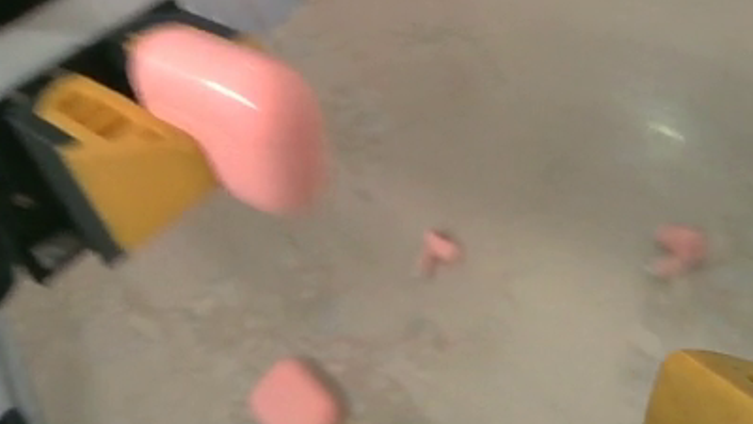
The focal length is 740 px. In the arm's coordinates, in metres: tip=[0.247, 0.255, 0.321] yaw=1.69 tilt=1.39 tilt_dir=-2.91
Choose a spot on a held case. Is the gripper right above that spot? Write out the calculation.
Held case: pixel (230, 117)
Where the gripper would land: below the picture
Error right in the picture ~ -0.022 m
Error up in the picture ~ 0.085 m
Picture right, in the arm's axes = (cos(yaw), sin(yaw)) = (cos(1.69), sin(1.69)) = (-0.119, 0.993)
Picture up, in the arm's axes = (-sin(yaw), cos(yaw)) = (-0.993, -0.119)
Move = error right * picture right + error up * picture up = -0.022 * (-0.119, 0.993) + 0.085 * (-0.993, -0.119) = (-0.082, -0.032) m
New position = tip + move = (0.247, 0.255) + (-0.082, -0.032) = (0.165, 0.223) m
Length of the move = sqrt((-0.082)**2 + (-0.032)**2) = 0.088 m
Lined up (within 0.02 m)? 0.088 >= 0.02, so no
